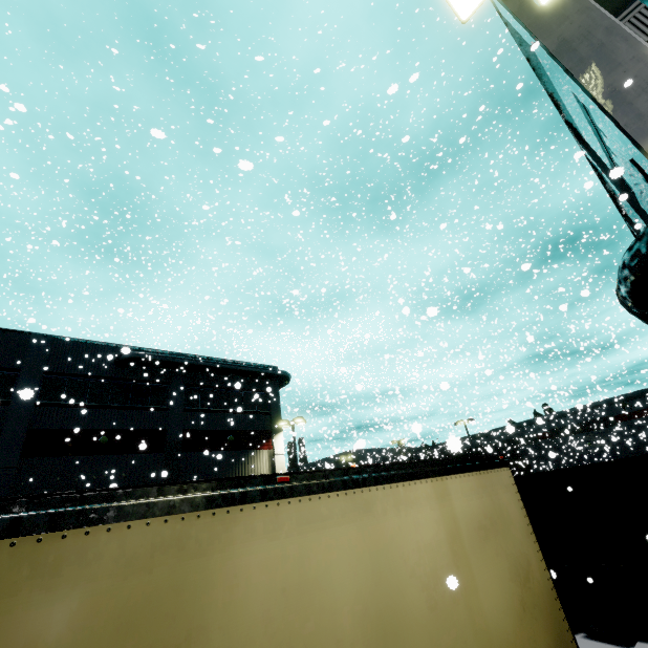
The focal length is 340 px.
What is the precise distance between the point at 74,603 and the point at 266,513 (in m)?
1.36

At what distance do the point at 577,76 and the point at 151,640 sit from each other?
10.3m

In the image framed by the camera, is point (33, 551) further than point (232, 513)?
No

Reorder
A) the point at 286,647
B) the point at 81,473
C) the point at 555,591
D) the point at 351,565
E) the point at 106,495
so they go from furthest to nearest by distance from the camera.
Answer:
the point at 81,473
the point at 555,591
the point at 351,565
the point at 286,647
the point at 106,495

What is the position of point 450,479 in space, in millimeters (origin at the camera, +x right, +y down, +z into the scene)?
(1794, 2211, 4777)

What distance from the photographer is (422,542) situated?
3.93 meters

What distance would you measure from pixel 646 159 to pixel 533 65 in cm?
780

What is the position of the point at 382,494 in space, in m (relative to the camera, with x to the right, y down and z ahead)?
(0.67, 1.96, 3.88)

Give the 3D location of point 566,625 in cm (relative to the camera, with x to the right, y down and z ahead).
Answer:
(355, 441, 493)

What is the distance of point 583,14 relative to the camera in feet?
22.1

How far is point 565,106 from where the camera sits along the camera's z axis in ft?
40.0

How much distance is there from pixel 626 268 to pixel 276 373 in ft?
83.0

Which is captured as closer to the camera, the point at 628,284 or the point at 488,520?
the point at 488,520

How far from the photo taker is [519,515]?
5475 mm

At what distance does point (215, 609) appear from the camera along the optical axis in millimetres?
2442

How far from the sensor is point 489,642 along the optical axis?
3879 millimetres

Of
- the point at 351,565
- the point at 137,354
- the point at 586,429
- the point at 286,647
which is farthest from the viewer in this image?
the point at 586,429

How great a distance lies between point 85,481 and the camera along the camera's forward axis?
18.8 metres

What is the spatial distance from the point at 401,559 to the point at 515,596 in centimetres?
224

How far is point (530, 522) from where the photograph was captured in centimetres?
557

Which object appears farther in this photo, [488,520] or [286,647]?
[488,520]

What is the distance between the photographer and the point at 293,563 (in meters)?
2.92

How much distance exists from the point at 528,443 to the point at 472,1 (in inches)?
2567
